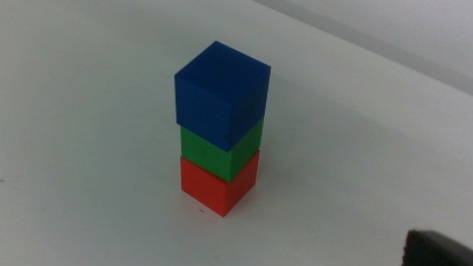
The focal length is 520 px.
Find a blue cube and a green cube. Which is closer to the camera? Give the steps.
Blue cube: at (221, 83), depth ≈ 35.7 cm
Green cube: at (221, 163), depth ≈ 40.9 cm
Comparison: 35.7 < 40.9
Answer: blue cube
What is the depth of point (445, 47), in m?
0.61
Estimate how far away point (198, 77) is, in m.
0.36
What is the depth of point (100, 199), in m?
0.47
